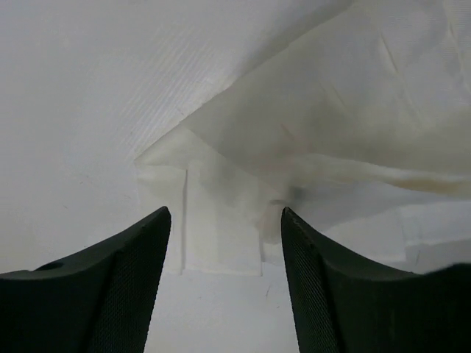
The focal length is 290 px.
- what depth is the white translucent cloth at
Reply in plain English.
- From the look of it, the white translucent cloth is 224 mm from the camera.
